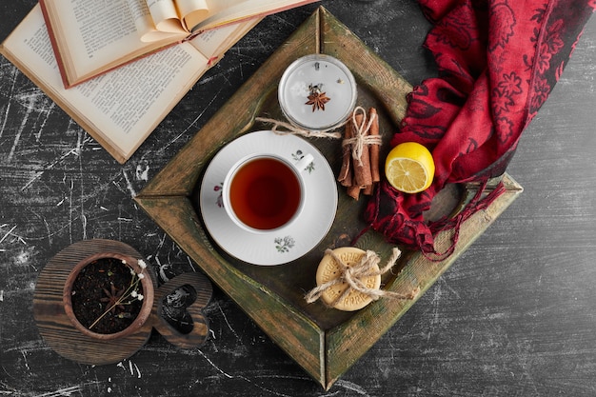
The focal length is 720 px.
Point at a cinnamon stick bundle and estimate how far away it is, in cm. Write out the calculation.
Location: (366, 159)
Endpoints: (356, 199), (363, 109)
Size in the image = √((363 - 356)² + (199 - 109)²) = 90 px
Real size ≈ 9.8 cm
Distance = focal length · real size / size in the image = 720 · 9.8 / 90 = 78.4 cm
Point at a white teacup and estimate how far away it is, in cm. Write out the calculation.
Location: (265, 191)
Endpoints: (227, 212), (312, 160)
Size in the image = √((312 - 227)² + (212 - 160)²) = 100 px
Real size ≈ 10.8 cm
Distance = focal length · real size / size in the image = 720 · 10.8 / 100 = 77.8 cm
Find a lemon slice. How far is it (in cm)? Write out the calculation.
Location: (409, 168)
Endpoints: (402, 144), (418, 192)
Size in the image = √((418 - 402)² + (192 - 144)²) = 51 px
Real size ≈ 5.5 cm
Distance = focal length · real size / size in the image = 720 · 5.5 / 51 = 77.6 cm
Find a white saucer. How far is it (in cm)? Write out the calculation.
Location: (284, 235)
Endpoints: (200, 207), (336, 198)
Size in the image = √((336 - 200)² + (207 - 198)²) = 136 px
Real size ≈ 14.7 cm
Distance = focal length · real size / size in the image = 720 · 14.7 / 136 = 77.8 cm
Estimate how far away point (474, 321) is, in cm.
87.9
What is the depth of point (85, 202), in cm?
86.1
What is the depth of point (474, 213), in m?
0.799
